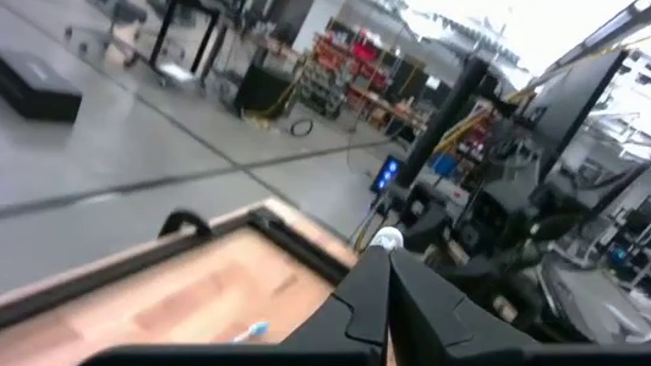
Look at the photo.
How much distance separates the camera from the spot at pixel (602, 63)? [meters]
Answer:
In this image, the depth of the spot at pixel (602, 63) is roughly 0.879 m.
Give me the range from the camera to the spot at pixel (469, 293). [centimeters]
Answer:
Relative to the camera, the spot at pixel (469, 293) sits at a depth of 36.6 cm.
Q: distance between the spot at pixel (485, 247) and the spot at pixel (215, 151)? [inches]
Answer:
Taking depth into account, the spot at pixel (485, 247) and the spot at pixel (215, 151) are 124.8 in apart.
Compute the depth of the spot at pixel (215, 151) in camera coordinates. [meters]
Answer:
In camera coordinates, the spot at pixel (215, 151) has a depth of 3.359 m.
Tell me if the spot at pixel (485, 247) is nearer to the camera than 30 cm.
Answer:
no
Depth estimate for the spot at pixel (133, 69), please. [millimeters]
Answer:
Relative to the camera, the spot at pixel (133, 69) sits at a depth of 4125 mm.
